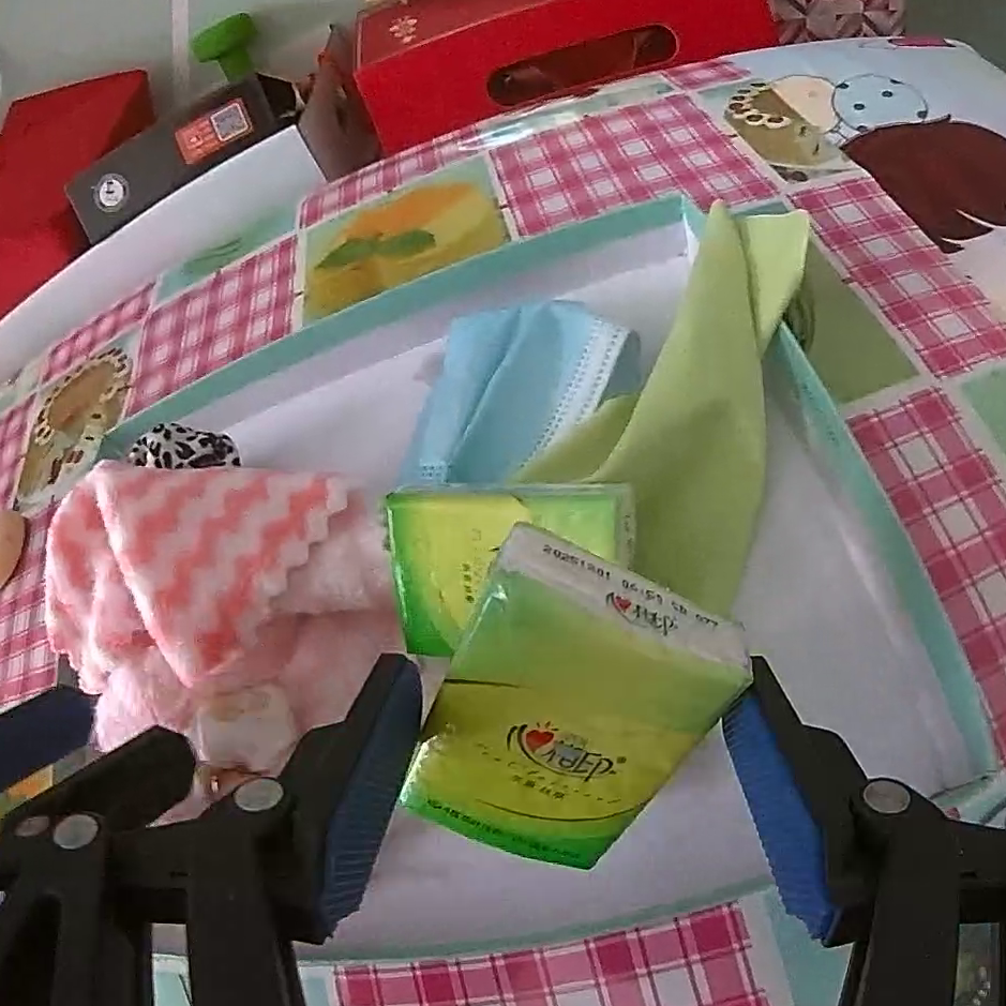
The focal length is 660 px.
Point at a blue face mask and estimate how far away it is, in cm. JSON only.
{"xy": [531, 370], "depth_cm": 22.1}
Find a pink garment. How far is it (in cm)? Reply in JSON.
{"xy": [222, 606], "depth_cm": 17.2}
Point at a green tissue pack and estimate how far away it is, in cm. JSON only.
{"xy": [585, 678], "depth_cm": 10.5}
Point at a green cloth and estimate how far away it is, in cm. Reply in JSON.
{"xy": [687, 441], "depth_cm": 18.5}
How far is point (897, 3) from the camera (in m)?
0.45
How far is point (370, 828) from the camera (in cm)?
8.5
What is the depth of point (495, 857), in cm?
16.3
